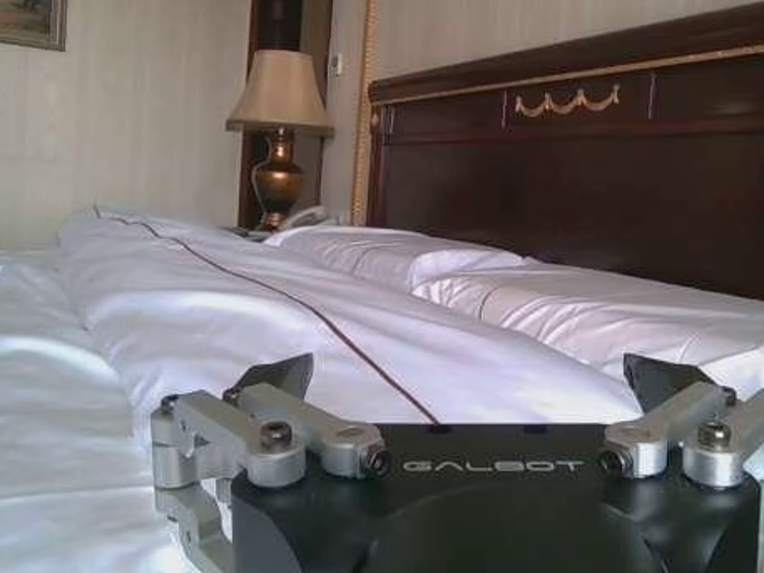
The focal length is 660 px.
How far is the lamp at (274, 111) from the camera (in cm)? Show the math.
Real size ≈ 58.6 cm
Opposite edges: (257, 51), (298, 194)
Size in the image = √((298 - 257)² + (194 - 51)²) = 149 px
Distance from the camera = focal length · real size / size in the image = 660 · 58.6 / 149 = 259.6 cm
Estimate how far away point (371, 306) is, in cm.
66.3
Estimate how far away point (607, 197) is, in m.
1.423
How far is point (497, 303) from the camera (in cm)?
103.7
